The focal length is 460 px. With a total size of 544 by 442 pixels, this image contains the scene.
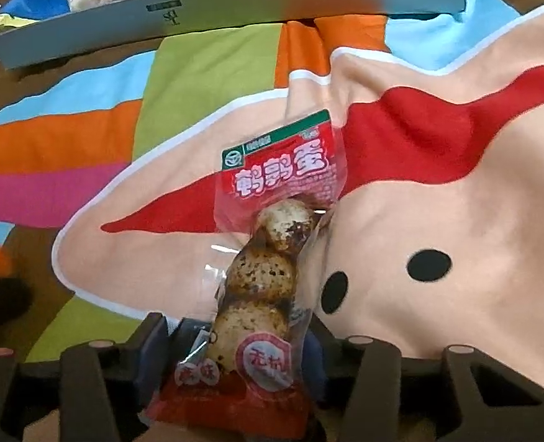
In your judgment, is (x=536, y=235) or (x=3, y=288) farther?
(x=3, y=288)

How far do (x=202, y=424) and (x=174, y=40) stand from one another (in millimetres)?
233

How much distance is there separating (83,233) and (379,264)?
0.16 m

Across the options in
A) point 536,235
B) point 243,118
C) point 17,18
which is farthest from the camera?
point 17,18

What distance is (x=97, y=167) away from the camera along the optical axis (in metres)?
0.24

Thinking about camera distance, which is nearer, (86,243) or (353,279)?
(353,279)

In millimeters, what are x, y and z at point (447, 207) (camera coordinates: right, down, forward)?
(59, -5, 148)

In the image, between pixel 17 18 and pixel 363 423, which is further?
pixel 17 18

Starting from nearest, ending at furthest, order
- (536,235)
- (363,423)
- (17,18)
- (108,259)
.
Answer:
(363,423)
(536,235)
(108,259)
(17,18)

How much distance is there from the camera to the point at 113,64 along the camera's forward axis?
275mm

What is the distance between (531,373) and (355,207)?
84 mm

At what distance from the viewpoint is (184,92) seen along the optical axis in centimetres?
24.7

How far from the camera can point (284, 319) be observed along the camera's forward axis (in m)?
0.13

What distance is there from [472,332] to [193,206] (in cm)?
14.4

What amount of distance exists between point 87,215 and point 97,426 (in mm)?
188

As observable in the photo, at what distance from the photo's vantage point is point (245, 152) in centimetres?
20.3

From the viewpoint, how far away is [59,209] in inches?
9.30

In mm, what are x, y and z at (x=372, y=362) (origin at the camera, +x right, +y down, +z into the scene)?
(20, 28, 88)

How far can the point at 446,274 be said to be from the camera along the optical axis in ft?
0.41

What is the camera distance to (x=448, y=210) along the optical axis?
146 mm

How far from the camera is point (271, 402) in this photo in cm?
11.4

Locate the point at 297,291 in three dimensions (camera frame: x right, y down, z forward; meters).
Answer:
(0.008, 0.022, 0.144)

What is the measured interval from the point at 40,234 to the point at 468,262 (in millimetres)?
208
